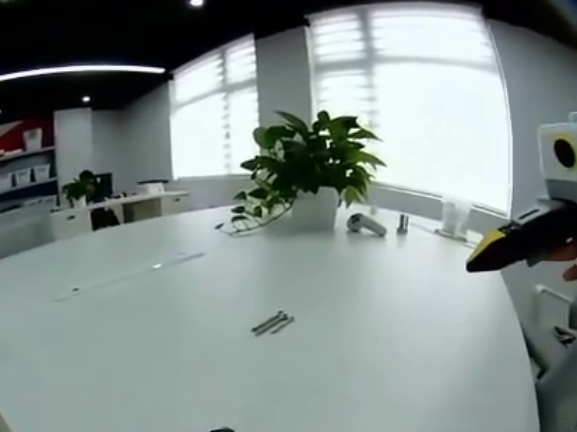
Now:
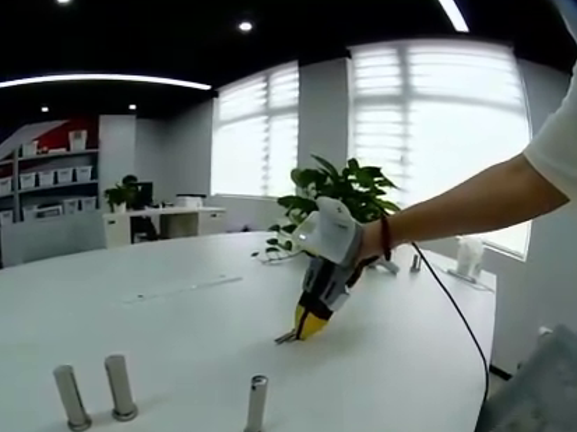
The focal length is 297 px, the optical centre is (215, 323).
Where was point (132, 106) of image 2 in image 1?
[85, 99]
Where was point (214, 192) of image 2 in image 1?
[176, 176]
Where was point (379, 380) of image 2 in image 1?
[411, 376]
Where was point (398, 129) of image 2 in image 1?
[364, 93]
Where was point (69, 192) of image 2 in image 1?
[28, 193]
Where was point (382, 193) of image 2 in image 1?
[359, 146]
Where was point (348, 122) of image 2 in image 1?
[310, 90]
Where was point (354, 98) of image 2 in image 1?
[315, 65]
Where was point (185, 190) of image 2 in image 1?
[146, 177]
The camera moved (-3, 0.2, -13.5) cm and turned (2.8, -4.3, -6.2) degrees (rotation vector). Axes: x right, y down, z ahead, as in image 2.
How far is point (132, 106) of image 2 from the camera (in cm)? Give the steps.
In image 1: (85, 99)
Lens distortion: too large to triangulate
Depth by eye ≈ 414.0 cm
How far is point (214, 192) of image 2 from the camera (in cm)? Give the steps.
In image 1: (176, 176)
Lens distortion: too large to triangulate
Depth by eye ≈ 422.5 cm
